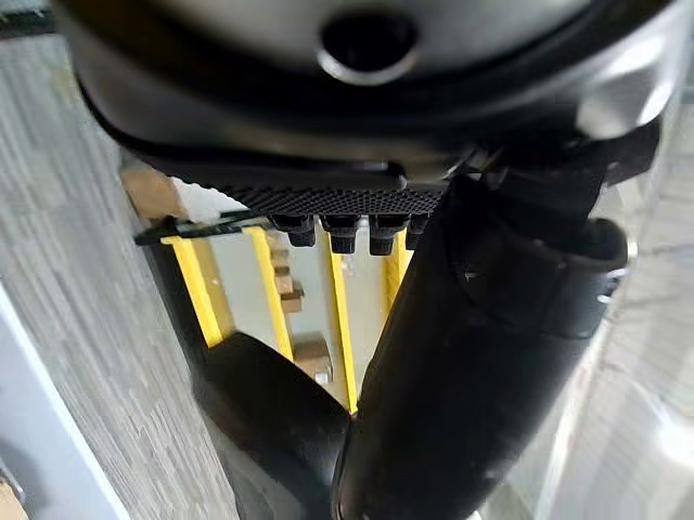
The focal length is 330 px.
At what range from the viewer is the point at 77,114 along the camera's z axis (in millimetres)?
1062

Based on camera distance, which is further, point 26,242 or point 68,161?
point 68,161

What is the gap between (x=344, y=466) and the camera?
0.358 feet

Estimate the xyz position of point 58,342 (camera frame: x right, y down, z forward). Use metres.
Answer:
(-0.783, 0.182, 0.850)

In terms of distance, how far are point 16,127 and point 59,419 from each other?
2.846 ft

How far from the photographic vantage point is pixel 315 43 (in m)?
0.05

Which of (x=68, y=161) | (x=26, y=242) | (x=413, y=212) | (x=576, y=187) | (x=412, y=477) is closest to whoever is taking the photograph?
(x=576, y=187)

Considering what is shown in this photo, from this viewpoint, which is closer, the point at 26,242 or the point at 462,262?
the point at 462,262

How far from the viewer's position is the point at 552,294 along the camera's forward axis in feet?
0.20

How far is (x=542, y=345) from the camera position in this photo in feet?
0.21

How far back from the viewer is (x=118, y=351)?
1.10 metres

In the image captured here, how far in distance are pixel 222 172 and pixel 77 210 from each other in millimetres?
1270

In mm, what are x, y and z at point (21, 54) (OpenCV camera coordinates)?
(-899, -576, 836)

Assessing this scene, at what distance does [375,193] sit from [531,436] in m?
0.07

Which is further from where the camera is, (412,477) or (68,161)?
(68,161)

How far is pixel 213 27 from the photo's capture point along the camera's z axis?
4.6cm

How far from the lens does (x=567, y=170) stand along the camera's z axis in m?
0.06

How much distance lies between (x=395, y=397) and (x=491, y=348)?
2.8 cm

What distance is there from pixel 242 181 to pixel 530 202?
5.3cm

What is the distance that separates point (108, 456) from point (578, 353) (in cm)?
132.8

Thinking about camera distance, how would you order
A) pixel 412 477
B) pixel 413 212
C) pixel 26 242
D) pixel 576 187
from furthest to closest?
pixel 26 242 → pixel 413 212 → pixel 412 477 → pixel 576 187

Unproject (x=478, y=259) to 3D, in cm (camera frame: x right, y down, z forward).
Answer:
(2.2, -0.2, 6.2)

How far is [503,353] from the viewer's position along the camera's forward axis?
0.07 metres
